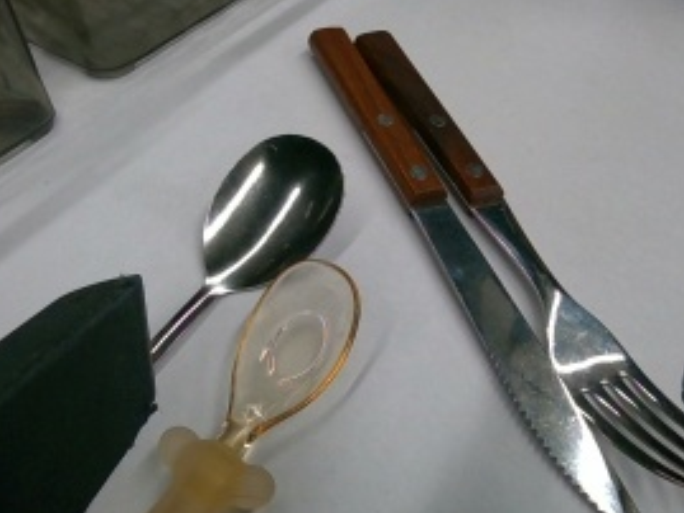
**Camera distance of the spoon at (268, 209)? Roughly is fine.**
16 centimeters

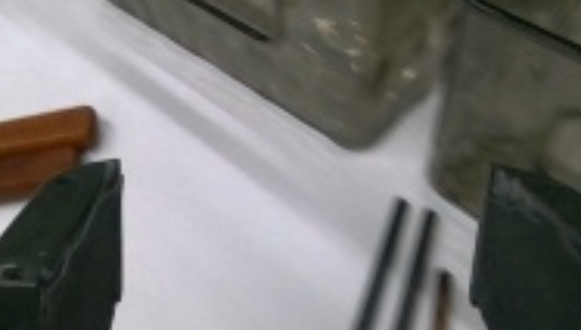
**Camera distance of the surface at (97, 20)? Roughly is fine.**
29 centimeters

